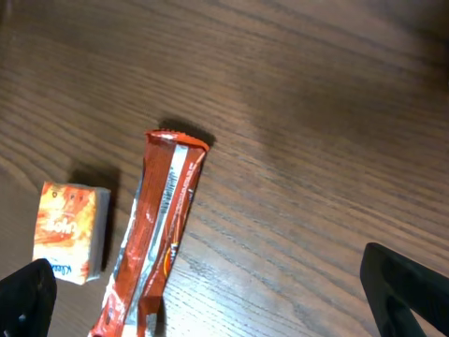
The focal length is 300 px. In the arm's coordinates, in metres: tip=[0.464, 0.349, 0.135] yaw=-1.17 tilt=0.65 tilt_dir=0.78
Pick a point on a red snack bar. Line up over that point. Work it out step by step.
Red snack bar: pixel (152, 229)
Where the gripper would land: (249, 244)
Offset right in the picture ≈ -0.065 m
Offset up in the picture ≈ 0.010 m
Picture right, in the arm's axes = (cos(yaw), sin(yaw)) = (cos(-1.17), sin(-1.17)) = (0.390, -0.921)
Picture up, in the arm's axes = (-sin(yaw), cos(yaw)) = (0.921, 0.390)
Move = offset right × picture right + offset up × picture up = -0.065 × (0.390, -0.921) + 0.010 × (0.921, 0.390) = (-0.016, 0.064) m
New position = tip + move = (0.464, 0.349) + (-0.016, 0.064) = (0.448, 0.413) m
Length of the move = √((-0.016)² + 0.064²) = 0.066 m
Already lined up (within 0.02 m)? 0.066 ≥ 0.02, so no
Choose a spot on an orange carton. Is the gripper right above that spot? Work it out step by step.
Orange carton: pixel (71, 232)
Where the gripper would land: (249, 244)
Offset right in the picture ≈ -0.131 m
Offset up in the picture ≈ 0.007 m
Picture right, in the arm's axes = (cos(yaw), sin(yaw)) = (cos(-1.17), sin(-1.17)) = (0.390, -0.921)
Picture up, in the arm's axes = (-sin(yaw), cos(yaw)) = (0.921, 0.390)
Move = offset right × picture right + offset up × picture up = -0.131 × (0.390, -0.921) + 0.007 × (0.921, 0.390) = (-0.045, 0.123) m
New position = tip + move = (0.464, 0.349) + (-0.045, 0.123) = (0.419, 0.472) m
Length of the move = √((-0.045)² + 0.123²) = 0.131 m
Lined up (within 0.02 m)? 0.131 ≥ 0.02, so no
